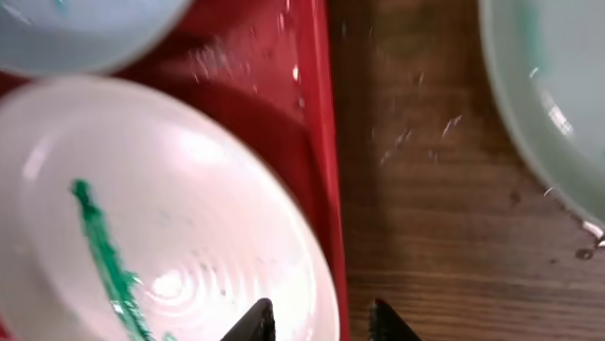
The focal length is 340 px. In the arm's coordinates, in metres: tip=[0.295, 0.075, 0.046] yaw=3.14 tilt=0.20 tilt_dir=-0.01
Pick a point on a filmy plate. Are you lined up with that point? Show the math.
Filmy plate: at (215, 243)
Going straight down, the gripper lands at: (343, 234)
Offset right in the image ≈ -0.059 m
Offset up in the image ≈ -0.015 m
Image right, in the arm's axes = (cos(yaw), sin(yaw)) = (cos(3.14), sin(3.14)) = (-1.000, 0.002)
Image up, in the arm's axes = (-sin(yaw), cos(yaw)) = (-0.002, -1.000)
Move = offset right · image right + offset up · image up = -0.059 · (-1.000, 0.002) + (-0.015) · (-0.002, -1.000) = (0.059, 0.015) m
Goal = tip + move = (0.295, 0.075) + (0.059, 0.015) = (0.354, 0.090) m
Length of the move = √(0.059² + 0.015²) = 0.061 m
Lined up (within 0.02 m)? 0.061 ≥ 0.02, so no
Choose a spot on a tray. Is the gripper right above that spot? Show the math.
Tray: at (238, 62)
Going straight down, the gripper lands at: (343, 234)
Offset right in the image ≈ -0.043 m
Offset up in the image ≈ 0.061 m
Image right, in the arm's axes = (cos(yaw), sin(yaw)) = (cos(3.14), sin(3.14)) = (-1.000, 0.002)
Image up, in the arm's axes = (-sin(yaw), cos(yaw)) = (-0.002, -1.000)
Move = offset right · image right + offset up · image up = -0.043 · (-1.000, 0.002) + 0.061 · (-0.002, -1.000) = (0.043, -0.061) m
Goal = tip + move = (0.295, 0.075) + (0.043, -0.061) = (0.338, 0.014) m
Length of the move = √(0.043² + (-0.061)²) = 0.075 m
Lined up (within 0.02 m)? 0.075 ≥ 0.02, so no
